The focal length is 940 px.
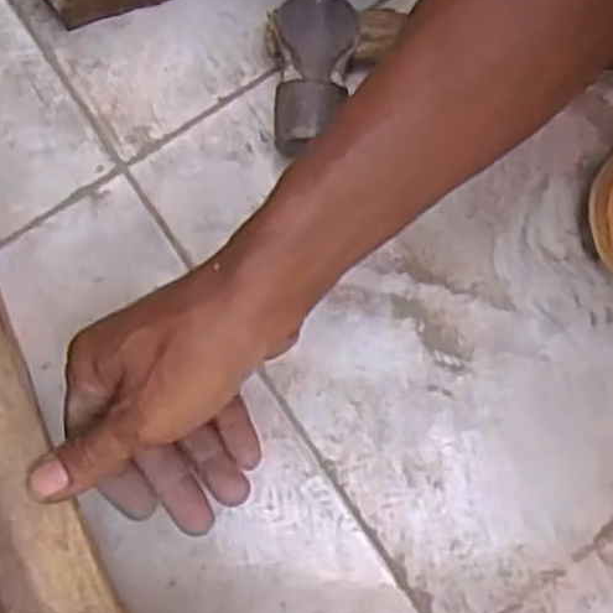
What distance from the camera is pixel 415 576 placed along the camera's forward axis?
48.2cm

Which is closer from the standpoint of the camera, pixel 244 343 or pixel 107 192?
pixel 244 343

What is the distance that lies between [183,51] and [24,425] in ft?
0.74

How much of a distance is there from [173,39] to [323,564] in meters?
0.29

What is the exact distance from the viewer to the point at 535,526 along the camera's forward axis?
488mm

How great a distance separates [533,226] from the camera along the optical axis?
51.0cm

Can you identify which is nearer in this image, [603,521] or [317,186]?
[317,186]

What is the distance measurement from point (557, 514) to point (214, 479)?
0.588 ft

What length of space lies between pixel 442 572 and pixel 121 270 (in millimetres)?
221

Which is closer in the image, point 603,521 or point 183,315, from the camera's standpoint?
point 183,315

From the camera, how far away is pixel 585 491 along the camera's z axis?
0.49 m

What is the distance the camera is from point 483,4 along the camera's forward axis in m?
0.35

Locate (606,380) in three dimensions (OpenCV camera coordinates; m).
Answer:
(0.155, 0.036, 0.497)

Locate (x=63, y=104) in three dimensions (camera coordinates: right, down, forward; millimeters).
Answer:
(-136, -113, 513)

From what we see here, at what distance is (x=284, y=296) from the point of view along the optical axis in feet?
1.23

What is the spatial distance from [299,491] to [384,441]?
4.9 cm

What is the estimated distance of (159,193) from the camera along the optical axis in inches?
19.90

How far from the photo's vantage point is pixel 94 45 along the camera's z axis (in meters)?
0.52

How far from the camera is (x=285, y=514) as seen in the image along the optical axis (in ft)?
1.59

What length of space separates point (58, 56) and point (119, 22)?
0.04 meters

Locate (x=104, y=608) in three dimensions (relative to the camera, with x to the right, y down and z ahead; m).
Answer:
(-0.082, 0.119, 0.402)
